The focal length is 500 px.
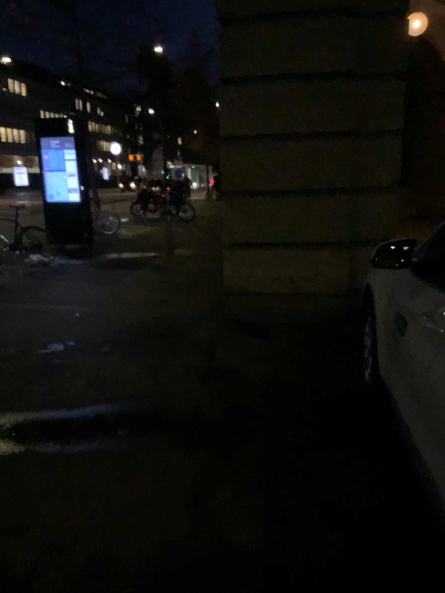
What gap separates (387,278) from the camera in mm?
2496

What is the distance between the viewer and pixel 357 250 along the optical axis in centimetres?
484

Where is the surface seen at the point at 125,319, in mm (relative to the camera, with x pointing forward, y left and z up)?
(4984, 966, -298)

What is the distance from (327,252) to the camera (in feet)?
16.0

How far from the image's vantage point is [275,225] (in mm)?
4855

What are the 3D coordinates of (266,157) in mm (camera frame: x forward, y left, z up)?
(4707, -426, 1255)

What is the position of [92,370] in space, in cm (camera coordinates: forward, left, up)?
(376, 97, -61)

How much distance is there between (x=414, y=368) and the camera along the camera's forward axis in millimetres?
1999

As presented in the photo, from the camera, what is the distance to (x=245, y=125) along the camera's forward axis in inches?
182

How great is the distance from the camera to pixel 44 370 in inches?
147

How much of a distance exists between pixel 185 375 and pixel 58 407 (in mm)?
958

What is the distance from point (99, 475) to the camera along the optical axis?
8.04 ft

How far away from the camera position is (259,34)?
4.43 m

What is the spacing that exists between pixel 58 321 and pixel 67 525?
3022 mm
